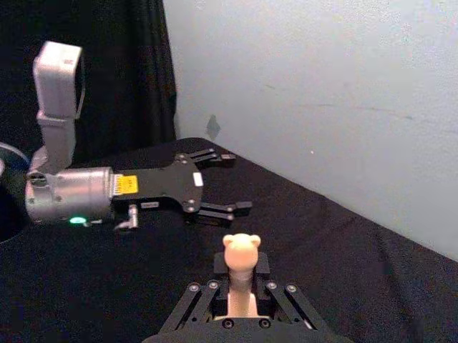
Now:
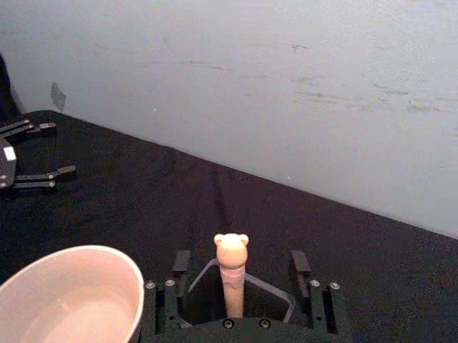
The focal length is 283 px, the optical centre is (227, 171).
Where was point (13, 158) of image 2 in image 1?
[201, 184]
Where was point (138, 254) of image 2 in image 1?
hidden
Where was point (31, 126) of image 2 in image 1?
[214, 155]
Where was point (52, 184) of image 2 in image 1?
[231, 217]
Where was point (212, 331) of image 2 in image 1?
on the gripper
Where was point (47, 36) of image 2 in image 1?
[220, 75]
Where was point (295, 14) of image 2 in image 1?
out of view
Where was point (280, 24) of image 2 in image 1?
out of view
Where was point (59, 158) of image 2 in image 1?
[210, 185]
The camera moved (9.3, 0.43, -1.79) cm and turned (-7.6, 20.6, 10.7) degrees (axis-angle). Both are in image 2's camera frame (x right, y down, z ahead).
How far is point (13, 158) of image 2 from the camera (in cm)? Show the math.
Match in image 1: (201, 184)
Lens distortion: small
With the camera's turn undone = (201, 184) rotated by (7.6, -20.6, -10.7) degrees = (90, 161)
Disparity in x = 90 - 13 = 77 px
Pixels from centre = 90 - 227 = -137 px
Depth = (focal length * move right - pixels from centre * move ahead) / disparity = (283 * 9.3 - (-137) * (-1.79)) / 77 = (2631.9 - 245.23) / 77 = 2386.67 / 77 = 31.0 cm
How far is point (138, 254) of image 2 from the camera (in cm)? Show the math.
Match in image 1: hidden, so can't triangulate
Estimated depth: about 35.7 cm
